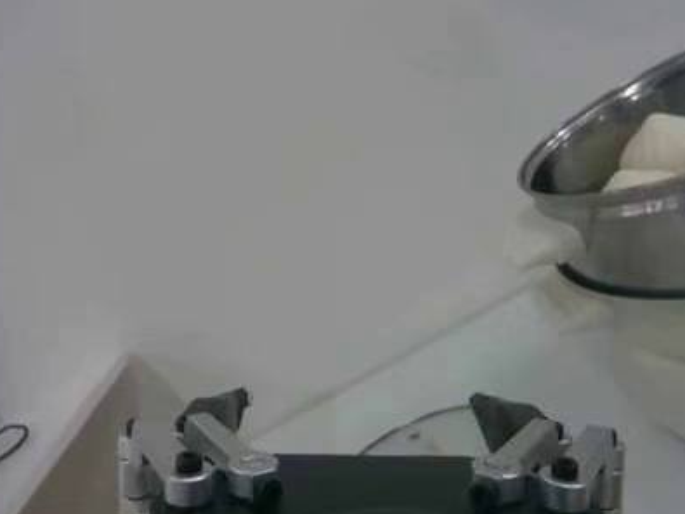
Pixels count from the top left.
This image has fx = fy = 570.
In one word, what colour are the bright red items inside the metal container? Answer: They're actually cream.
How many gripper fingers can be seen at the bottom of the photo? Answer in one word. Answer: Two
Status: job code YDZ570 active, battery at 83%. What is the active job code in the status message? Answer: YDZ570
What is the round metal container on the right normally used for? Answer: It is normally used for holding or cooking food.
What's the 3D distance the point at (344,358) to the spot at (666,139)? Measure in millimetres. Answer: 472
